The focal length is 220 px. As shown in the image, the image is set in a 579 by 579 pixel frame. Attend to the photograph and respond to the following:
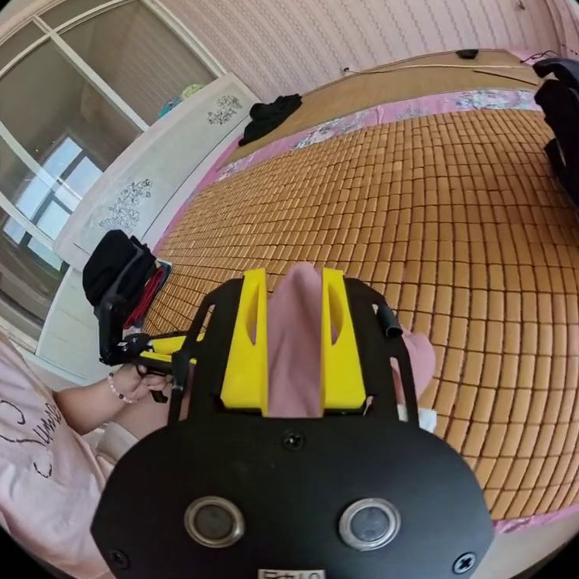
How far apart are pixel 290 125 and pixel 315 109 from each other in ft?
0.56

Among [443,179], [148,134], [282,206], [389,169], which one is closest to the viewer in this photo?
[443,179]

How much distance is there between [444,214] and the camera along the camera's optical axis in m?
0.29

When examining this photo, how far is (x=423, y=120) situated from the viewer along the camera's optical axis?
420 mm

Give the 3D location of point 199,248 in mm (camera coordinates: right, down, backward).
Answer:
(-340, -148, -770)

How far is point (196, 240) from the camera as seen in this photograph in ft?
2.72

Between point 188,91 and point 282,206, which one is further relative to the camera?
point 188,91

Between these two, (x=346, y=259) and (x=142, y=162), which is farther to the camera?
(x=142, y=162)

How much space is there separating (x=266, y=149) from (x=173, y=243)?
671mm

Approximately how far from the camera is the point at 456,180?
11.77 inches

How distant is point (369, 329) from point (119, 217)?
144.8 cm

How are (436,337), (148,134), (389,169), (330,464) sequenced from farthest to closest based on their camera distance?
1. (148,134)
2. (389,169)
3. (436,337)
4. (330,464)

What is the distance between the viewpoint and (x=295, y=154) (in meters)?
0.72

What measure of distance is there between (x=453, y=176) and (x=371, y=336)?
42.9 centimetres

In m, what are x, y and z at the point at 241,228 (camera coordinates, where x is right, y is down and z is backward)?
(-0.145, -0.182, -0.633)

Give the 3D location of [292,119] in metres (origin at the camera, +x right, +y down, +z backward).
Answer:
(0.010, -0.978, -1.023)

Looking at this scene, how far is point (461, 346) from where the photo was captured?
0.21 metres

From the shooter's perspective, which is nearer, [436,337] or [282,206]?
[436,337]

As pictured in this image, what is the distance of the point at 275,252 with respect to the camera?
0.49 metres

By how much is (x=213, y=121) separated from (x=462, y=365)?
72.83 inches

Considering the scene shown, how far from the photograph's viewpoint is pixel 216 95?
47.27 inches

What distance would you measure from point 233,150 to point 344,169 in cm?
118.3

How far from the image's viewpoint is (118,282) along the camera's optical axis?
0.67m
